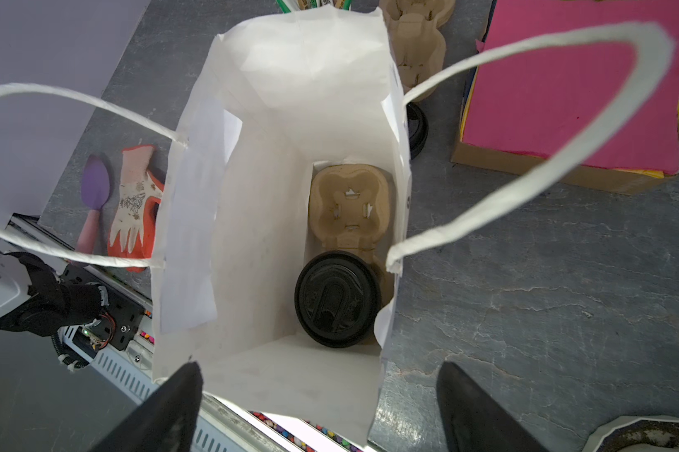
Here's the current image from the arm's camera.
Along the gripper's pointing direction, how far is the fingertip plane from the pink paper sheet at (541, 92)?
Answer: 12.1 inches
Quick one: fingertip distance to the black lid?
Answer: 7.2 inches
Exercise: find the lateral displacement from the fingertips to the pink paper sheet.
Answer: right by 10.6 inches
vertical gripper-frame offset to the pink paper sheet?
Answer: up by 2.7 inches
